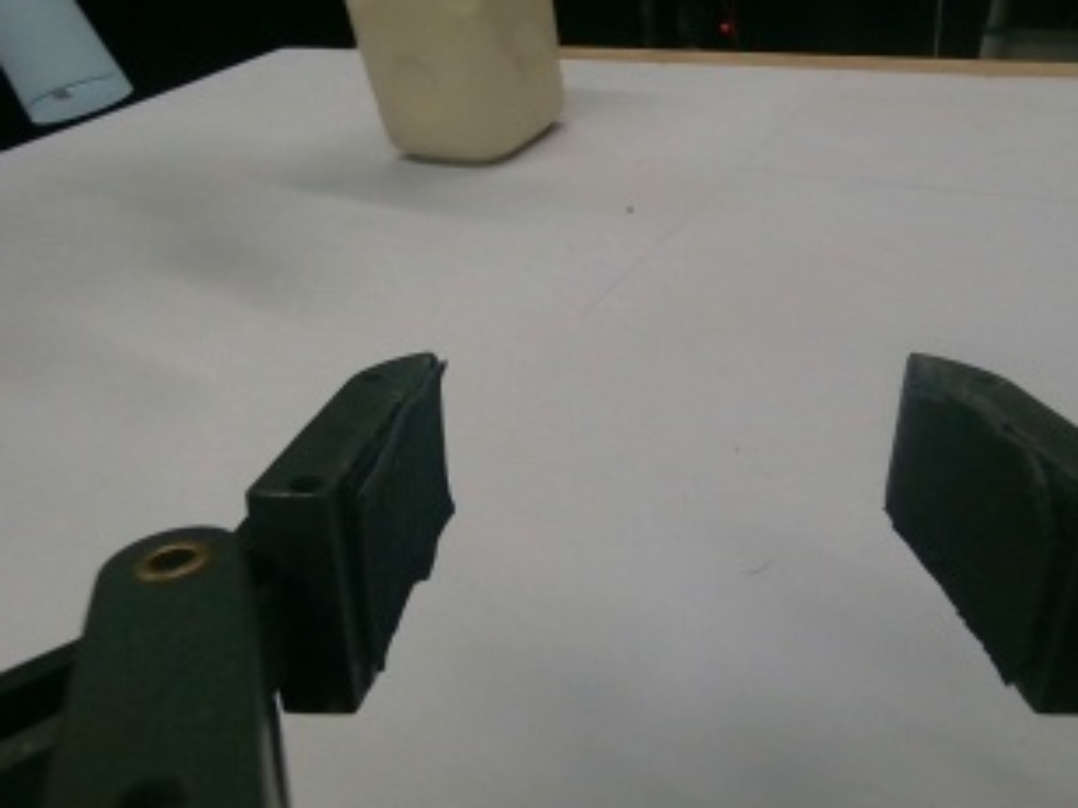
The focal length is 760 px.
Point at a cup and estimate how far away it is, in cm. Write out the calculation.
Pixel: (453, 57)
Edge pixels: (365, 66), (558, 66)
Size in the image = 558 − 365 = 193 px
True size ≈ 9.6 cm
Depth = focal length × true size ÷ size in the image = 760 × 9.6 ÷ 193 = 37.8 cm
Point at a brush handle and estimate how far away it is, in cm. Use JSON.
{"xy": [43, 36], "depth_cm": 22.4}
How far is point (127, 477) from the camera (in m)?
0.223
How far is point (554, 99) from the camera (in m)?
0.405
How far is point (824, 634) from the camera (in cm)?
15.5
